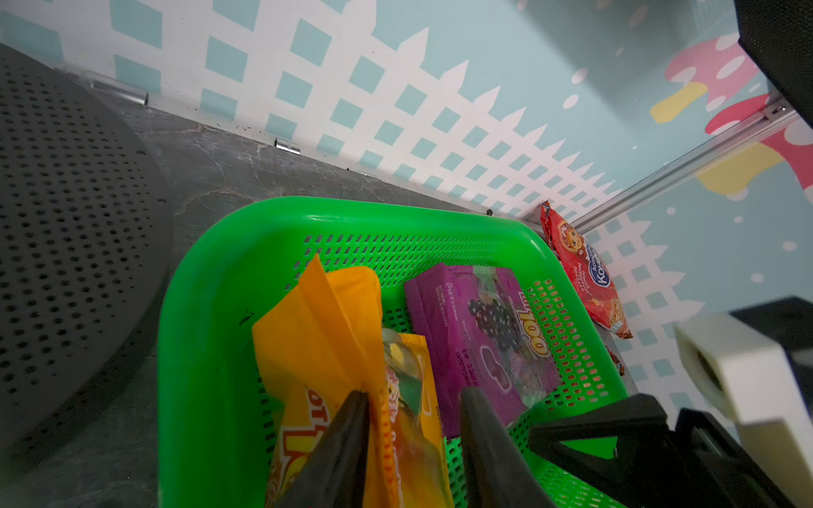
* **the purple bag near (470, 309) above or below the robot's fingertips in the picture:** above
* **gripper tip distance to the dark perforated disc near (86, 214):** 16.6 cm
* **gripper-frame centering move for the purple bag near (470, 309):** right 5.6 cm; down 7.9 cm
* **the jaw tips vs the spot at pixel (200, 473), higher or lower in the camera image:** higher
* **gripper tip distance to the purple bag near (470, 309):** 17.6 cm
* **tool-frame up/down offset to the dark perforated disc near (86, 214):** up 4.2 cm
